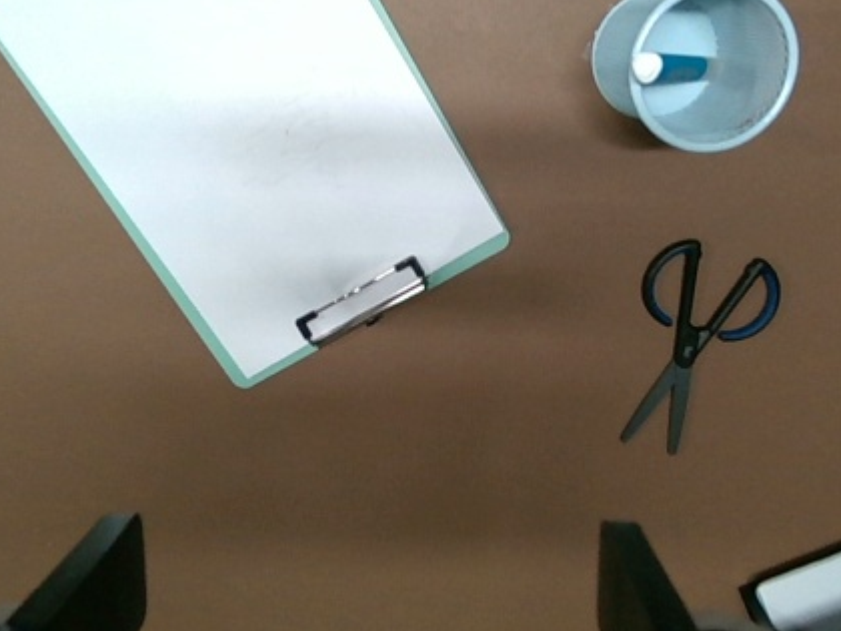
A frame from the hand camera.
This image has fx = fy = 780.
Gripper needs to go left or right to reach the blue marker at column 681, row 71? right
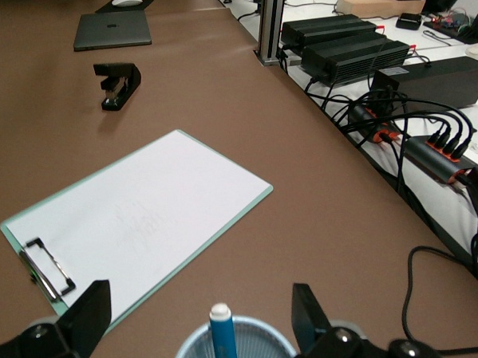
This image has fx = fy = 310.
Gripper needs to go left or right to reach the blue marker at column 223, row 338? right
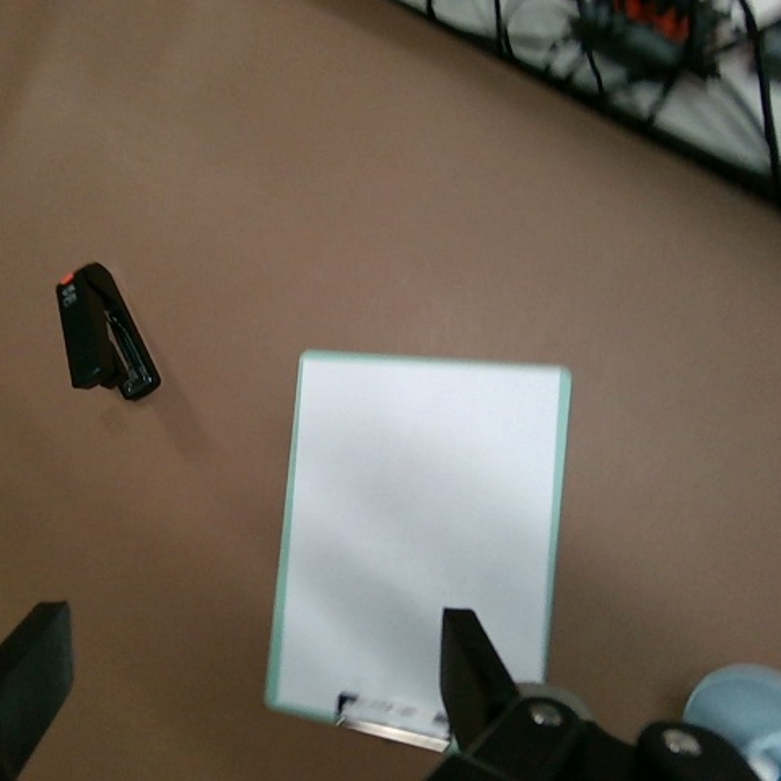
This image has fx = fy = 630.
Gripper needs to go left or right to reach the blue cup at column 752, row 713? right
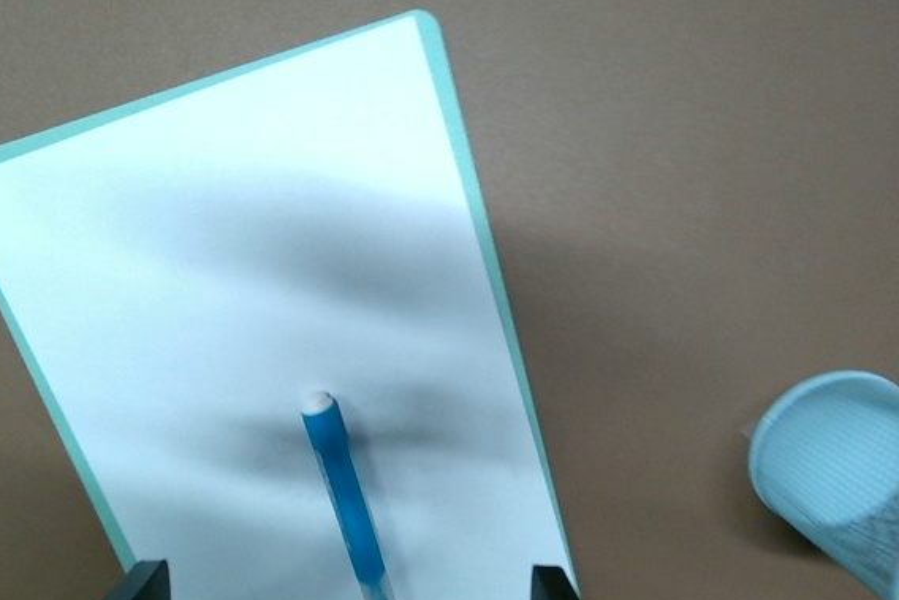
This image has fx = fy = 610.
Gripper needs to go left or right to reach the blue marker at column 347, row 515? left
